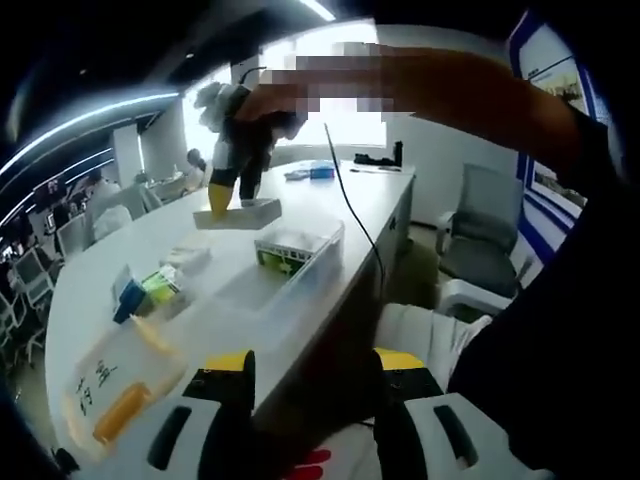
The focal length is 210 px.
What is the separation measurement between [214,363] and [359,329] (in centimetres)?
35.5

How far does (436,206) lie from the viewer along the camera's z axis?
1.931m

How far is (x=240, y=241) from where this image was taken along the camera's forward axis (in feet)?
1.544

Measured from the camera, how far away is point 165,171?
3536mm

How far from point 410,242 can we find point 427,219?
1.631 ft

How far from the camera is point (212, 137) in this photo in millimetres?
2738

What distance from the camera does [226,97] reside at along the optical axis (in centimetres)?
19.7

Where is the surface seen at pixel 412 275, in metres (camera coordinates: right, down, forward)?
(0.677, 0.154, 1.402)

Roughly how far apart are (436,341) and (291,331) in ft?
0.916

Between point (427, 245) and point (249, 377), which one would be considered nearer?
point (249, 377)

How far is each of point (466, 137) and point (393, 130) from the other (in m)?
0.752

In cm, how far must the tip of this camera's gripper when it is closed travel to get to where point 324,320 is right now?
14.0

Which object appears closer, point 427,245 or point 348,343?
point 348,343

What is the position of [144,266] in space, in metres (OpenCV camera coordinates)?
(-0.435, 0.031, 0.398)

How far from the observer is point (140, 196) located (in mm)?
1008

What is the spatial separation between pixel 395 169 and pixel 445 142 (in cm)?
88.3

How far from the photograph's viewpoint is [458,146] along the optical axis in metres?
1.500

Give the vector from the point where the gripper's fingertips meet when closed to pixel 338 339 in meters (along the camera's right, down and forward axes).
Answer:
(0.036, 0.087, 0.195)

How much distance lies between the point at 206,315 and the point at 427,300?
1.243m

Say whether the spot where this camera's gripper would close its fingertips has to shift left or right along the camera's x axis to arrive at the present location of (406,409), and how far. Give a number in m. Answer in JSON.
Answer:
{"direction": "right", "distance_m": 0.033}

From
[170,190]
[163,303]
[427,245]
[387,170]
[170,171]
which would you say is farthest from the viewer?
[170,171]

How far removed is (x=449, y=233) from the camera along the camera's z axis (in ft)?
3.469

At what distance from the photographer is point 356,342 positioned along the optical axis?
37.2 centimetres

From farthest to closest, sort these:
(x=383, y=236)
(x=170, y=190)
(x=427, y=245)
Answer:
(x=170, y=190)
(x=427, y=245)
(x=383, y=236)

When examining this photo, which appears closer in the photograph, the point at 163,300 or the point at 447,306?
the point at 163,300

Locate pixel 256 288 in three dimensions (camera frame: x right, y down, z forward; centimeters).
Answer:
(-9.6, 5.4, 32.0)

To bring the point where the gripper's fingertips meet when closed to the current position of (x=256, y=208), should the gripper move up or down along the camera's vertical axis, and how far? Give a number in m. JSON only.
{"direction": "up", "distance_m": 0.109}
